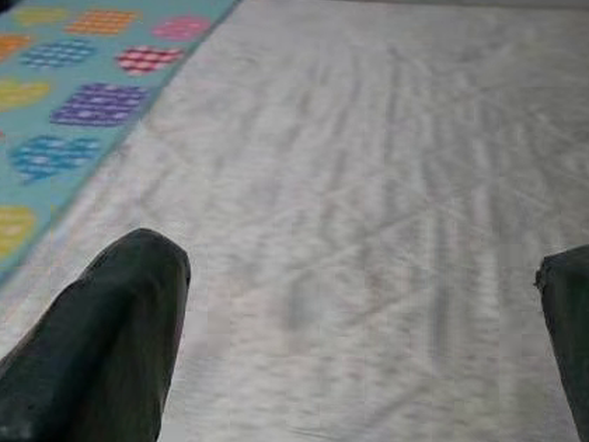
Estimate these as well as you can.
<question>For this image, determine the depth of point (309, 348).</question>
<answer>About 50.9 cm.</answer>
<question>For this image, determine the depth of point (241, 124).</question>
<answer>About 84.0 cm.</answer>
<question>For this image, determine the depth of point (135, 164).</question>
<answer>About 76.7 cm.</answer>
